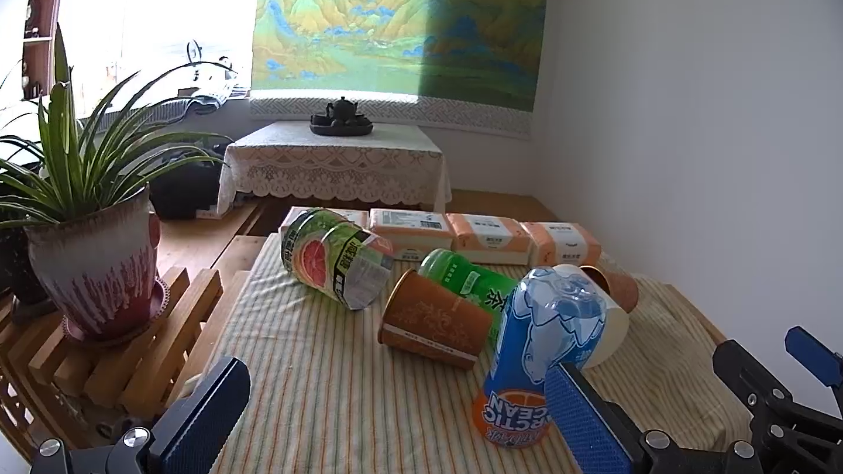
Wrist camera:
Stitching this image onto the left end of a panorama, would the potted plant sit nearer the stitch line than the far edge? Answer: No.
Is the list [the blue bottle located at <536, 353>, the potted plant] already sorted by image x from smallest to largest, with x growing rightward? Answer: No.
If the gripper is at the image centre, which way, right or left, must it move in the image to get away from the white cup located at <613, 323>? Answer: Left.
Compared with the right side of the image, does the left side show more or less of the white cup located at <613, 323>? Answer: Less.
